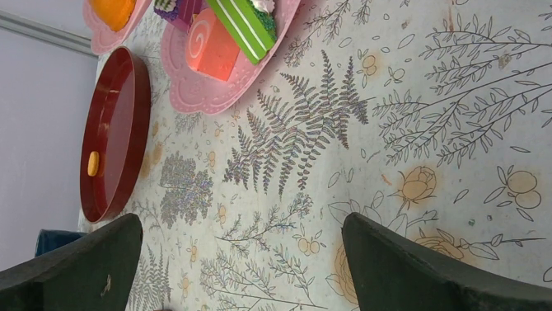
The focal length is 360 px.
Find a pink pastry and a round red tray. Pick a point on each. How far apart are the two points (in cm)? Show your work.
Pink pastry: at (212, 49), depth ≈ 32.1 cm
Round red tray: at (115, 135), depth ≈ 63.3 cm
Gap in the image plane ≈ 20.4 cm
Depth gap = 63.3 - 32.1 = 31.2 cm
Total distance = √(gap in the image plane² + depth gap²) = √(20.4² + 31.2²) = 37.3 cm
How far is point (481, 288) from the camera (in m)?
0.070
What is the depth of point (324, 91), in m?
0.246
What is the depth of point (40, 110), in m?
0.807
